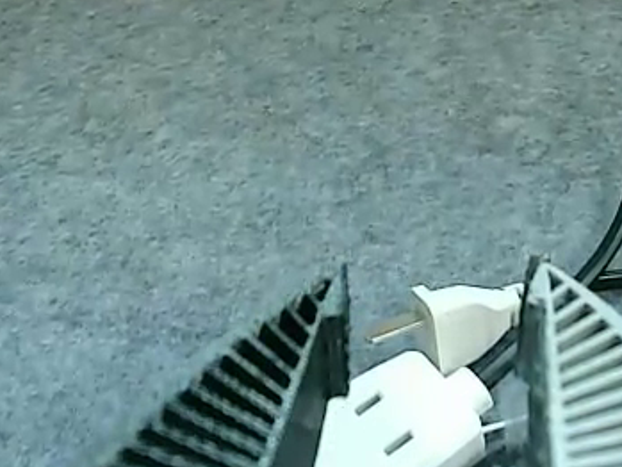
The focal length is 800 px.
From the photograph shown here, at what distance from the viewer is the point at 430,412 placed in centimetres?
17.8

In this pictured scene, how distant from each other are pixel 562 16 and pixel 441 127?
7.6cm

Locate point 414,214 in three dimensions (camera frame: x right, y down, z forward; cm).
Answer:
(3.1, -0.6, 24.3)

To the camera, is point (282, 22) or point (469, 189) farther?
point (282, 22)

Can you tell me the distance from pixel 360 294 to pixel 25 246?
11.0 cm

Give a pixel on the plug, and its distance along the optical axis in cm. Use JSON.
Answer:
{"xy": [469, 312], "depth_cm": 19.6}

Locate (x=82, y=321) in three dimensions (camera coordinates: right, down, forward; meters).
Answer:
(-0.064, 0.025, 0.240)

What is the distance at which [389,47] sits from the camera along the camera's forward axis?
0.30m

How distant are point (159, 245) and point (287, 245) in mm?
41

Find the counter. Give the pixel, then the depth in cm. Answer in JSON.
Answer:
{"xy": [180, 95], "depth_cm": 30.5}

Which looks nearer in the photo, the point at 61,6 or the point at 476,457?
the point at 476,457

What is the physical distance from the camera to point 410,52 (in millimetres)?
298

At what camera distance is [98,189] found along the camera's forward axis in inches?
10.90

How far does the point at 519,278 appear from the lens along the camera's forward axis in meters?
0.22

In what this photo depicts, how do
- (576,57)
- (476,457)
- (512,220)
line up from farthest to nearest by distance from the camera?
(576,57)
(512,220)
(476,457)

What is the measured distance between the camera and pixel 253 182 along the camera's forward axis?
266 millimetres

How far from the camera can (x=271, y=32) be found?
32.4cm

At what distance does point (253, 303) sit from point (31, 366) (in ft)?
0.20

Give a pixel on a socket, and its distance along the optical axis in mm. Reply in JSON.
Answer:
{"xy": [376, 442], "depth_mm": 175}

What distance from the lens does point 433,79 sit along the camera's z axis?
0.934 feet
